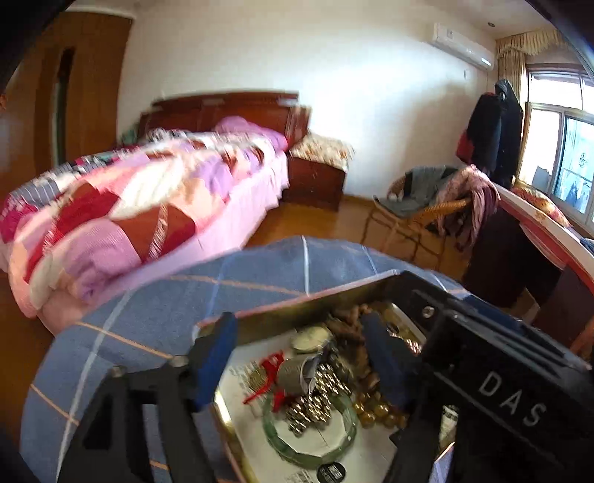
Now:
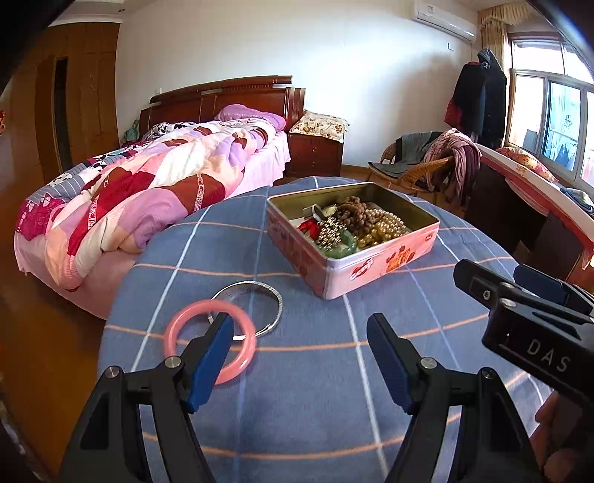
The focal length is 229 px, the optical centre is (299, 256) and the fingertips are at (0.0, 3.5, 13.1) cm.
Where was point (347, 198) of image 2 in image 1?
[348, 310]
